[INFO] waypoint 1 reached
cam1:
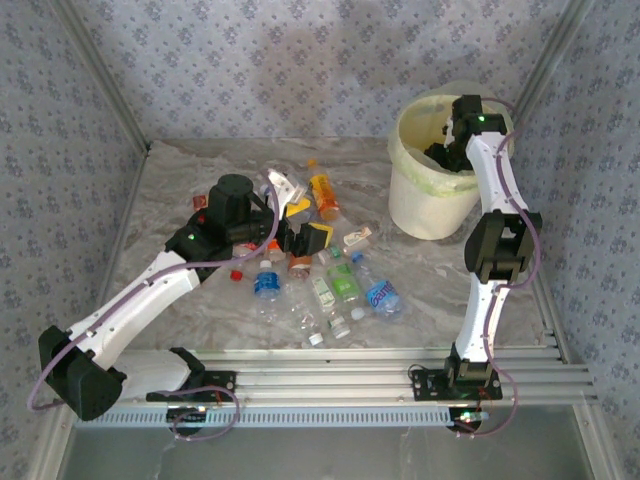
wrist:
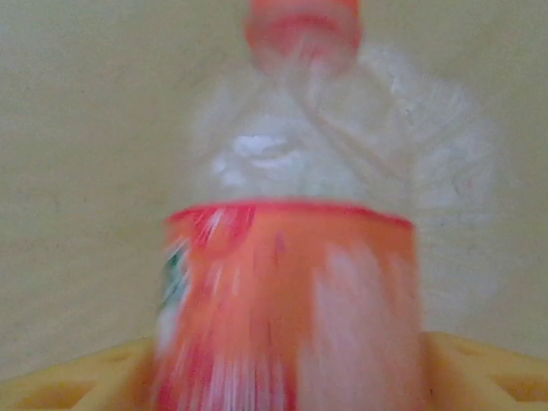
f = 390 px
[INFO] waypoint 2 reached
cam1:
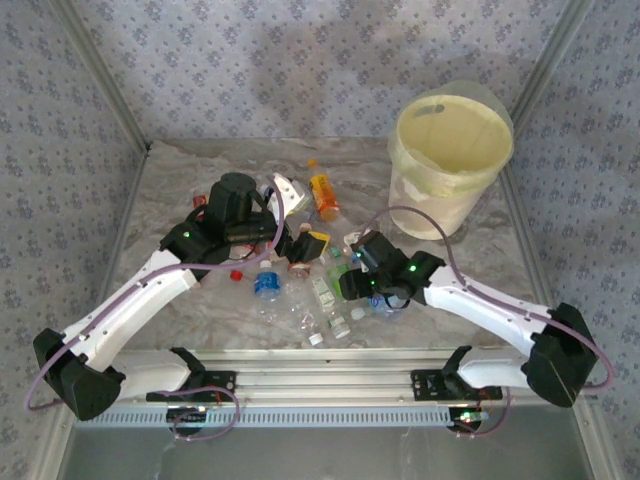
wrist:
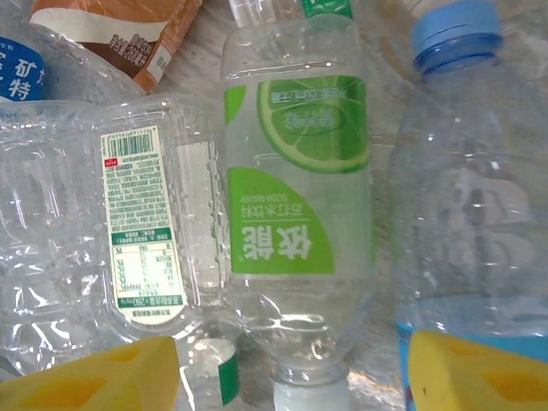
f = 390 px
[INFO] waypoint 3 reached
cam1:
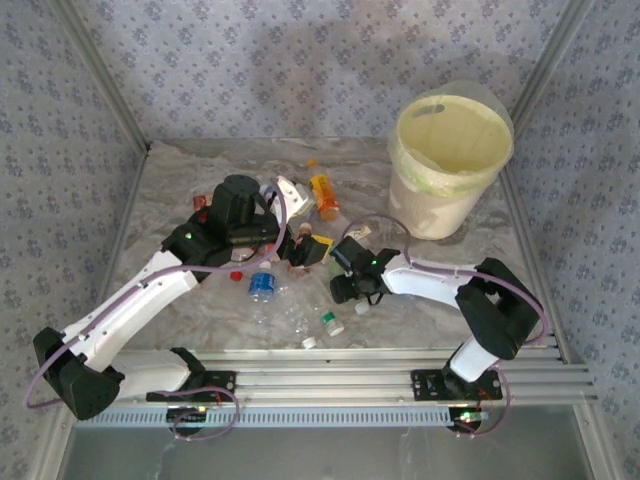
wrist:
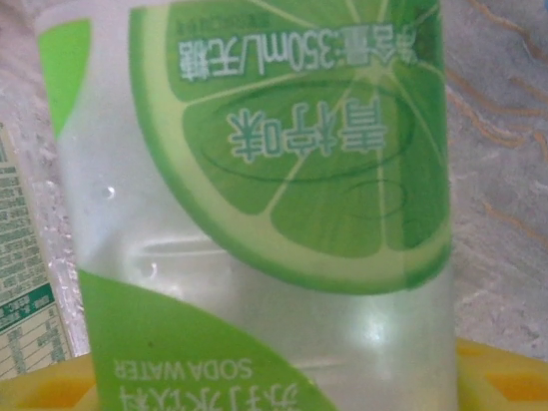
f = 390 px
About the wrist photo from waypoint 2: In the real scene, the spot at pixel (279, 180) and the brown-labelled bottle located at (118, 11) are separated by 99 mm, point to point.
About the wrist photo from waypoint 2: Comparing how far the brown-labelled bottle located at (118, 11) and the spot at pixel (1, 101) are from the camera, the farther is the spot at pixel (1, 101).
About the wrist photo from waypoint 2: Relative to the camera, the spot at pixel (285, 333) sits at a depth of 145 mm.
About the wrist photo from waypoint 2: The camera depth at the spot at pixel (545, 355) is 107 mm.
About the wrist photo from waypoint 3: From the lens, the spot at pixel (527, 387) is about 68 mm away.
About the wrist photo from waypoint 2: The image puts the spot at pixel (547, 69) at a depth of 167 mm.
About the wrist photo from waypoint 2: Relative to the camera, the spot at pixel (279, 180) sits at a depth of 140 mm.
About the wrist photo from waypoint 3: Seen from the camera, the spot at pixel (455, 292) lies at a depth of 102 mm.
